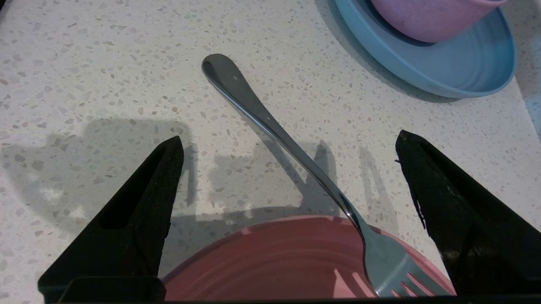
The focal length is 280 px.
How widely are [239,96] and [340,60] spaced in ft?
0.289

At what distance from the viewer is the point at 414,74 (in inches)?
7.45

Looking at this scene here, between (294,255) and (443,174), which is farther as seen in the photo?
(294,255)

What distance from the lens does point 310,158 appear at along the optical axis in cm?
16.7

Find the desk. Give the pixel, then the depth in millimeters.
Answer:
(85, 63), 141 millimeters

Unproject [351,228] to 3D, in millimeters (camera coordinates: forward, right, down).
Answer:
(129, 38, 35)

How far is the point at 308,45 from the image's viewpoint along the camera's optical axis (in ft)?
0.654

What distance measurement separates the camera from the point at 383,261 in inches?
5.15

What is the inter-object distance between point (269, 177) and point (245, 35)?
9.9 centimetres

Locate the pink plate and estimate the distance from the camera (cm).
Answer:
(270, 261), 12.5 cm

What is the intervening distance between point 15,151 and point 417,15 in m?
0.260

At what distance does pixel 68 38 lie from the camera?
5.64 inches

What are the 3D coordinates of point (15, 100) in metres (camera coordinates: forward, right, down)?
(0.125, -0.117, -0.025)

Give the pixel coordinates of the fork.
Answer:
(270,122)

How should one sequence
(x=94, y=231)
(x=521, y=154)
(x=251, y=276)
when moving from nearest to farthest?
(x=94, y=231) < (x=251, y=276) < (x=521, y=154)

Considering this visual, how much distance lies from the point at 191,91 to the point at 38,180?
0.082 meters

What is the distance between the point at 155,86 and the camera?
0.150 metres

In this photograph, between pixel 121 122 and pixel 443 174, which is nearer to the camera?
pixel 443 174

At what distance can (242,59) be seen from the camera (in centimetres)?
17.6

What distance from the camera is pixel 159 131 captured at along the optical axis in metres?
0.142
